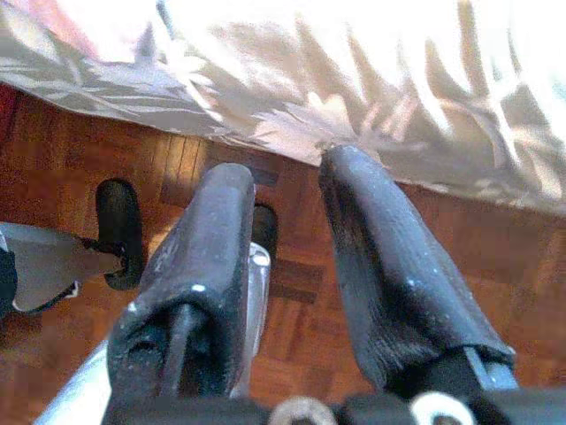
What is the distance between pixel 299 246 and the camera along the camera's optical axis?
0.687 m

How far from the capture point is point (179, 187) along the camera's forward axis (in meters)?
0.673

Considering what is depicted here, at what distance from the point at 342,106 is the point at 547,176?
0.570ft

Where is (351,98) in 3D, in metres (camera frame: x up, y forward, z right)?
(0.077, 0.242, 0.049)

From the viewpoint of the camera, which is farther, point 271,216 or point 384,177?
point 271,216

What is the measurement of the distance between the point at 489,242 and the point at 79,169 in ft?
2.677

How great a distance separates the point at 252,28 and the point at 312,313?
0.599 metres

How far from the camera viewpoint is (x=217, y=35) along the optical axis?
22.3 cm

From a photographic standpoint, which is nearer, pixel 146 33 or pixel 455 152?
pixel 146 33

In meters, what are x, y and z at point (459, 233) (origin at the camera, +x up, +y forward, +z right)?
(-0.047, 0.685, 0.354)

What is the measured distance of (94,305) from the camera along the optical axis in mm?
706

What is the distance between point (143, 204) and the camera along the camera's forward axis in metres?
0.683

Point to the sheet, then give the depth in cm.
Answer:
(371, 98), 23.8 cm

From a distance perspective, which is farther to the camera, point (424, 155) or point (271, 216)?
point (271, 216)

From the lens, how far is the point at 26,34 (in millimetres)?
238

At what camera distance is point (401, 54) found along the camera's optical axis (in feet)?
0.707

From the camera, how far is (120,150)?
0.665 meters

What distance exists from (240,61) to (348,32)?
7.3 cm
